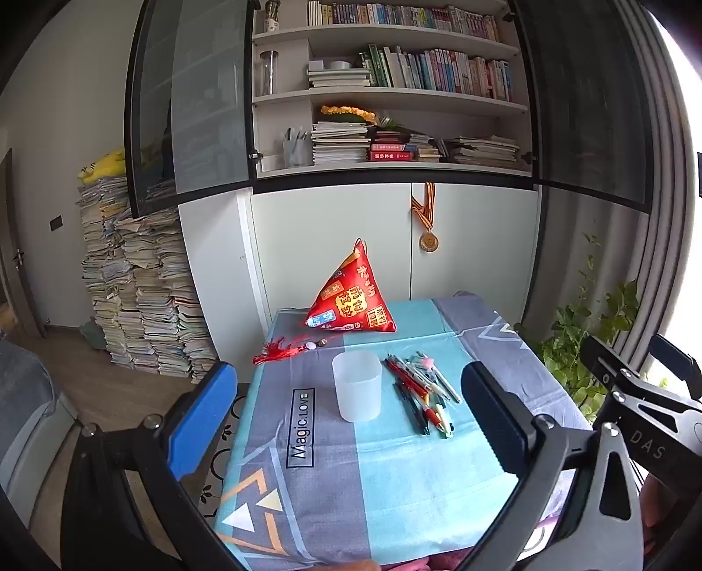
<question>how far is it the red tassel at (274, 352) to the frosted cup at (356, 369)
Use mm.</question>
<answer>about 222 mm</answer>
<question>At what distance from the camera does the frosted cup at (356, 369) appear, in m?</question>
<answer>about 0.41 m</answer>
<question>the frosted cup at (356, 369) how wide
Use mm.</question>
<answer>about 63 mm</answer>
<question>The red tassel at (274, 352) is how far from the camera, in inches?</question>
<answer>about 22 in</answer>
